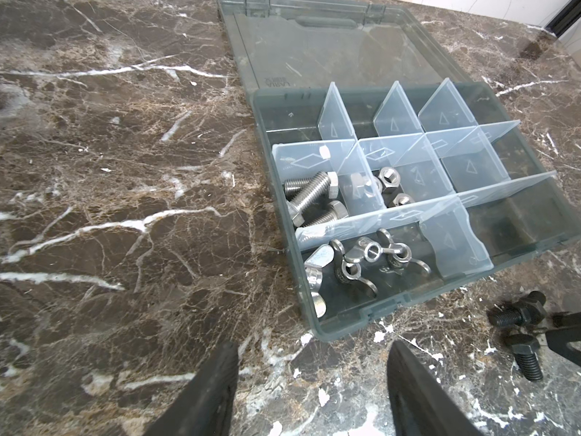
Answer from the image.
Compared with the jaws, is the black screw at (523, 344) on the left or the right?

right

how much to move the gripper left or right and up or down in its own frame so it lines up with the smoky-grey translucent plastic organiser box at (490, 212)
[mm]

214 millimeters to the right, 40 millimeters down

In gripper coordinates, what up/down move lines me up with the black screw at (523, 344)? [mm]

104 millimeters down

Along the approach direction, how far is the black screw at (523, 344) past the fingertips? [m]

around 0.083 meters

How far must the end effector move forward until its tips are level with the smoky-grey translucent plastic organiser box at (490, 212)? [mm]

around 200 millimeters

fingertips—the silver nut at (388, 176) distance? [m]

around 0.213 meters

